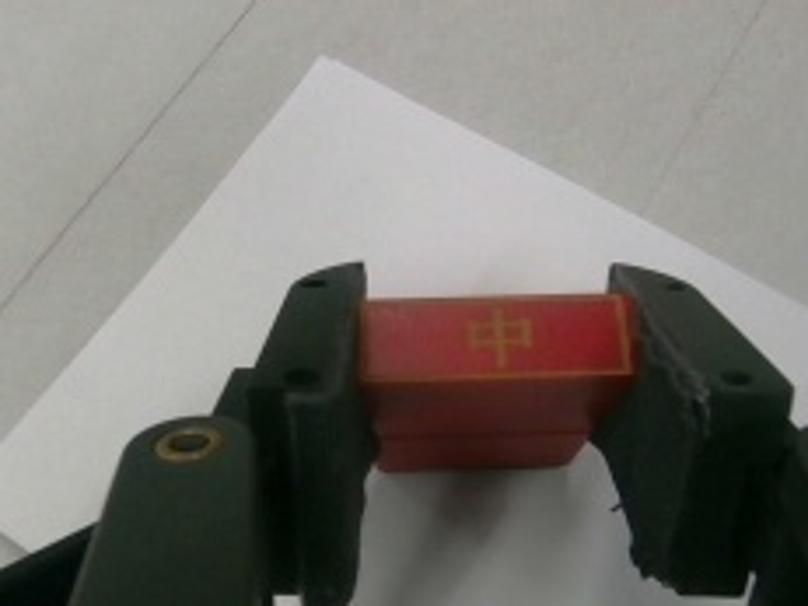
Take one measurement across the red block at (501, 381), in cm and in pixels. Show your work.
True span ≈ 2.9 cm
Endpoints: (365, 385), (631, 378)
Span in the image = √((631 − 365)² + (385 − 378)²) = 266 px
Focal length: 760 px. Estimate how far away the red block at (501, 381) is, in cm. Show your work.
Distance = focal length × true span / span in the image = 760 × 2.9 / 266 = 8.3 cm
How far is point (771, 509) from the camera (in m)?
0.077
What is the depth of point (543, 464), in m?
0.124
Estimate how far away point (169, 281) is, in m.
0.137
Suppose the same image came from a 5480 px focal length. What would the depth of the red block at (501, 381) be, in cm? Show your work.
Distance = focal length × true span / span in the image = 5480 × 2.9 / 266 = 59.7 cm
